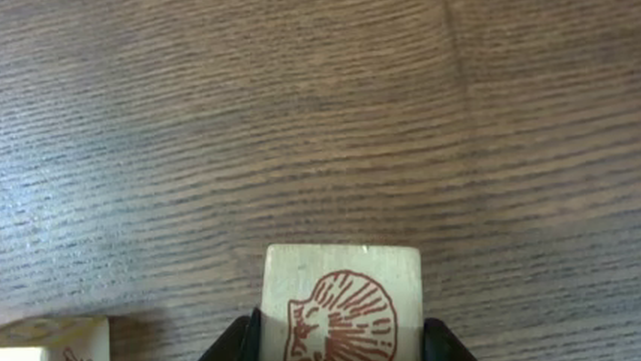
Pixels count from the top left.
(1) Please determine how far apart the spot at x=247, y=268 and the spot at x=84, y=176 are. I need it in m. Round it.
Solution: 0.06 m.
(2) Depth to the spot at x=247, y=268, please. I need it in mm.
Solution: 147 mm.
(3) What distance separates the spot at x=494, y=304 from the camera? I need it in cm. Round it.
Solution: 14 cm.
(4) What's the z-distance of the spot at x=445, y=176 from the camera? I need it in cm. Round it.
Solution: 14 cm.
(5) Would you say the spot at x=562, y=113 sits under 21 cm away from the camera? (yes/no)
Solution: Yes.
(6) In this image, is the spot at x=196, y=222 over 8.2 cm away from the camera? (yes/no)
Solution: Yes.
